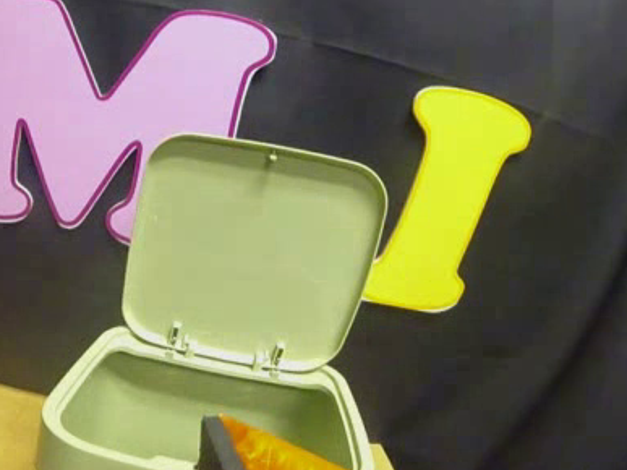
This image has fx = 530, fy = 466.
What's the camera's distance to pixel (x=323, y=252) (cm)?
~41.3 cm
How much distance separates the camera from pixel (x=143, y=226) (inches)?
~15.4 in
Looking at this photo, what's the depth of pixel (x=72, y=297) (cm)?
~58.0 cm
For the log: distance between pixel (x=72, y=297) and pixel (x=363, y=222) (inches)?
~15.1 in
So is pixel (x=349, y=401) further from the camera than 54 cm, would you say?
No
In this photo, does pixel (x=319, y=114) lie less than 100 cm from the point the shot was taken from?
Yes
